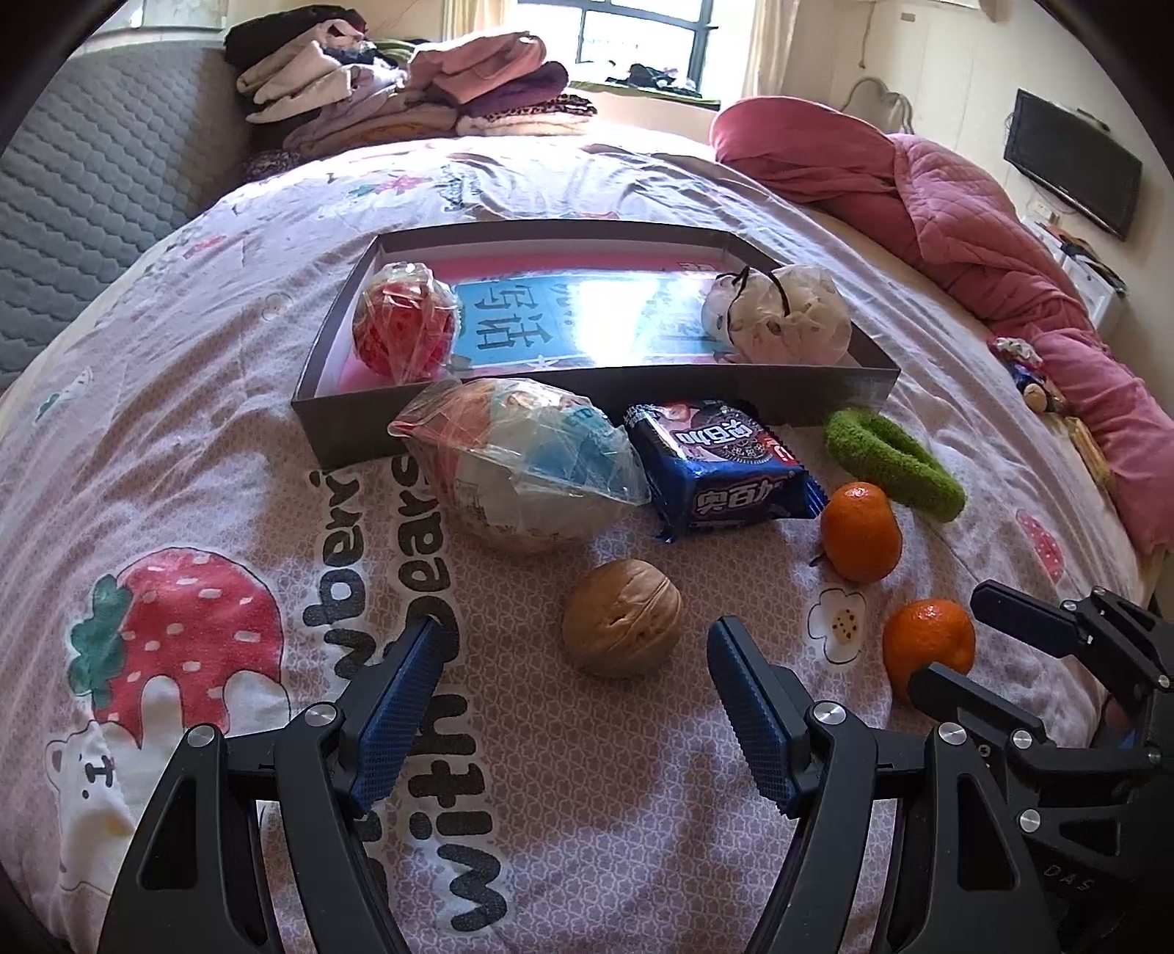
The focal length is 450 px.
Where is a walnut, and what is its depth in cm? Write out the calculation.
Position in the image: (621, 617)
Opposite edges: (563, 618), (682, 618)
Span in pixels = 682 - 563 = 119 px
Physical span ≈ 3.3 cm
Distance from the camera = focal length × physical span / span in pixels = 450 × 3.3 / 119 = 12.5 cm
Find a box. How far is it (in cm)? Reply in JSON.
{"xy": [344, 409], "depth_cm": 15.0}
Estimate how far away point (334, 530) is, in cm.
14.8
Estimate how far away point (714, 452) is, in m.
0.148
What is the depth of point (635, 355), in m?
0.228
